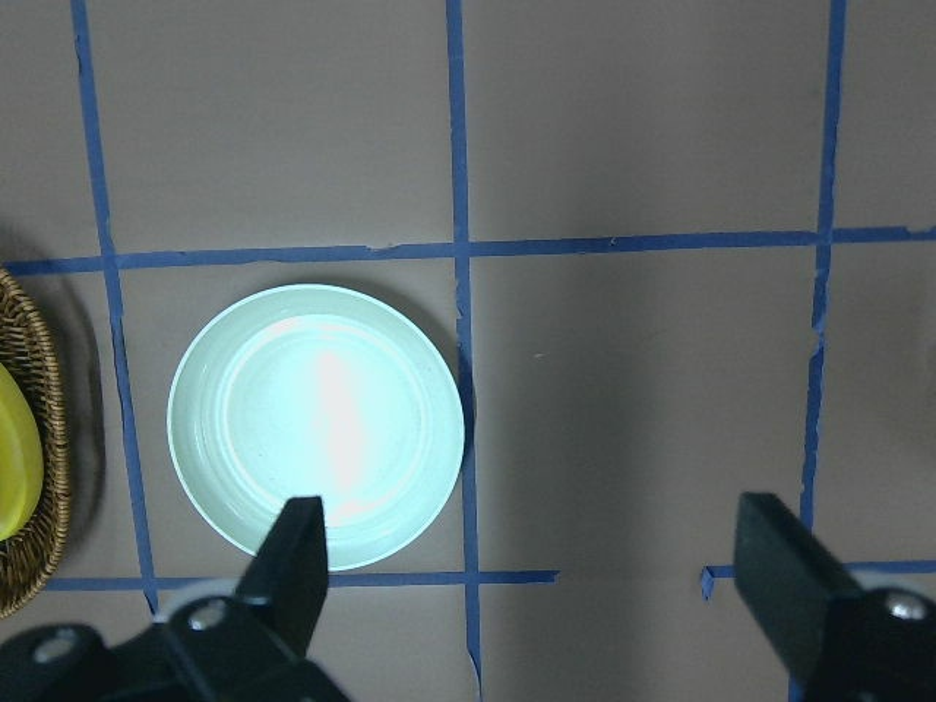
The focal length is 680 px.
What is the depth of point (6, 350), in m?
0.457
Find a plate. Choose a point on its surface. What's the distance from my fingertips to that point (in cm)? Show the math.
Where the fingertips would meet: at (529, 514), depth: about 15.9 cm
Plate: at (310, 391), depth: about 46.6 cm
Ahead = object depth - fingertip depth = 46.6 - 15.9 = 30.7 cm
Right of the fingertips: about -12.6 cm
Down from the fingertips: about -0.9 cm
Straight-line distance = sqrt(ahead^2 + right^2 + down^2) = sqrt(30.7^2 + (-12.6)^2 + (-0.9)^2) = 33.2 cm
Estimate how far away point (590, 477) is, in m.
0.480
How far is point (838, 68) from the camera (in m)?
0.424
